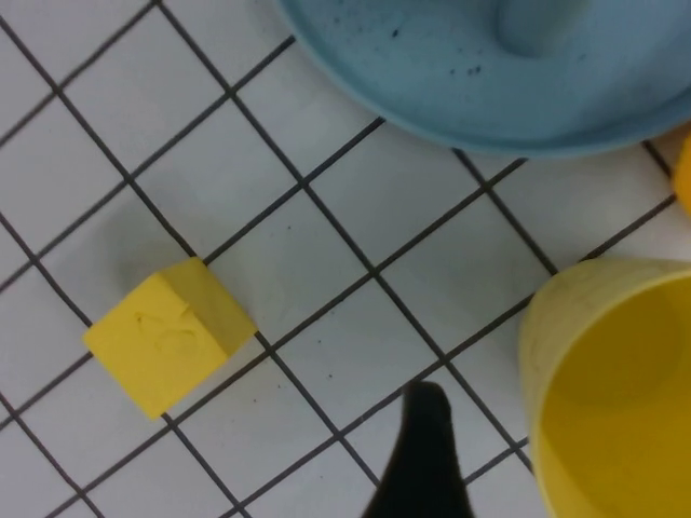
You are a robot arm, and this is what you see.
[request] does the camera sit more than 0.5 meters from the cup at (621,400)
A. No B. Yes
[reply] A.
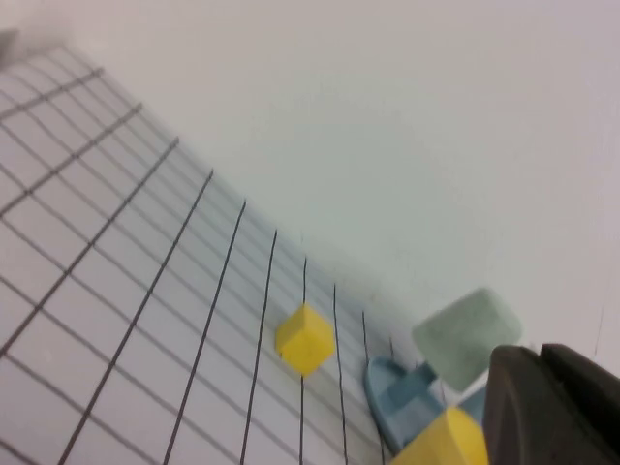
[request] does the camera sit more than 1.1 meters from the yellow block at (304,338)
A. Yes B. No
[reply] B.
